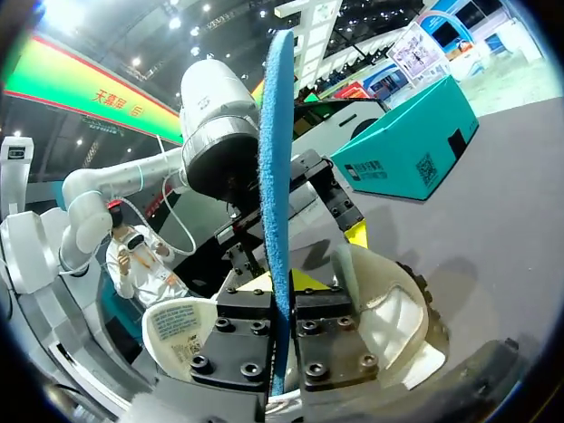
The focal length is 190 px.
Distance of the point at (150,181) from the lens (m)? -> 0.501 m.
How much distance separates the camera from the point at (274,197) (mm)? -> 72 mm.
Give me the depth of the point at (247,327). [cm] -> 6.9 cm.
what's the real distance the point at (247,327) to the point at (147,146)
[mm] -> 7243 mm.
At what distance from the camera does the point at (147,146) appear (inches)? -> 203.3 in.
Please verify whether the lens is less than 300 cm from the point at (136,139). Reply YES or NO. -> NO.
